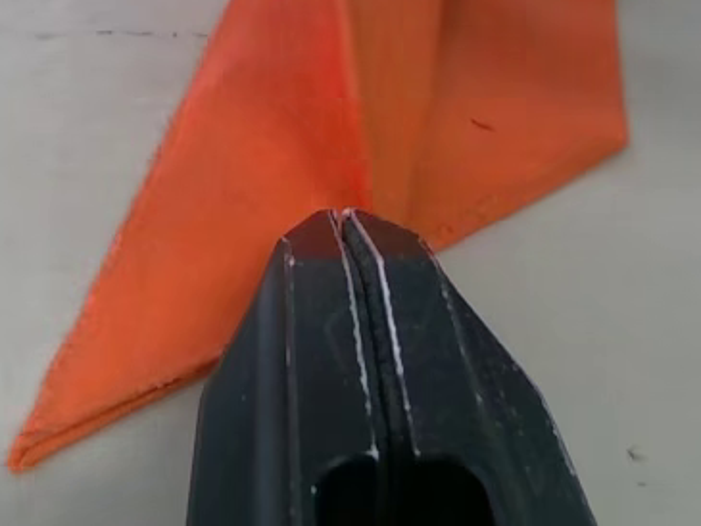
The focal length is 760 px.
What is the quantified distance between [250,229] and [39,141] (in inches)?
2.03

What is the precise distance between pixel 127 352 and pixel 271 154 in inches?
1.35

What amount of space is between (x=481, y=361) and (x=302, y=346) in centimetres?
1.5

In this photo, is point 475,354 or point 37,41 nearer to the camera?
point 475,354

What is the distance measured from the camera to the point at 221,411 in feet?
0.214

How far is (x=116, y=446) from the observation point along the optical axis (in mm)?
92

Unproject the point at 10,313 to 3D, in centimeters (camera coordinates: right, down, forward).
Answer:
(-4.8, 0.7, 10.3)

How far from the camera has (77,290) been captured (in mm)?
105

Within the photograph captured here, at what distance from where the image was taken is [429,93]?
125 mm

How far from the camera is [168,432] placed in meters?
0.092

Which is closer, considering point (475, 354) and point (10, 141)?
point (475, 354)

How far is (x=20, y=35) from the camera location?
5.63 inches

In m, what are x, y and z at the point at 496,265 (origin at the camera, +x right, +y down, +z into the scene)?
(0.021, 0.000, 0.115)

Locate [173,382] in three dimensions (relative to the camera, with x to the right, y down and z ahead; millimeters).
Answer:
(-21, 14, 92)

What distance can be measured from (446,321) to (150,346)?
0.042 meters

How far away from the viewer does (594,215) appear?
0.126m

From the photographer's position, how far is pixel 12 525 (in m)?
0.088

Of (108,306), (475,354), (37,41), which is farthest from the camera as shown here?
(37,41)

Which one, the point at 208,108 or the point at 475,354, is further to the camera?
the point at 208,108

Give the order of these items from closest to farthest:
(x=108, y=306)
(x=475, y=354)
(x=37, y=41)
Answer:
(x=475, y=354) → (x=108, y=306) → (x=37, y=41)

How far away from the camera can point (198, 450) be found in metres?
0.065

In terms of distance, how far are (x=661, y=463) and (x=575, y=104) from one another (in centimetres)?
6.1

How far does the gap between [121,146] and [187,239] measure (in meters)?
0.033
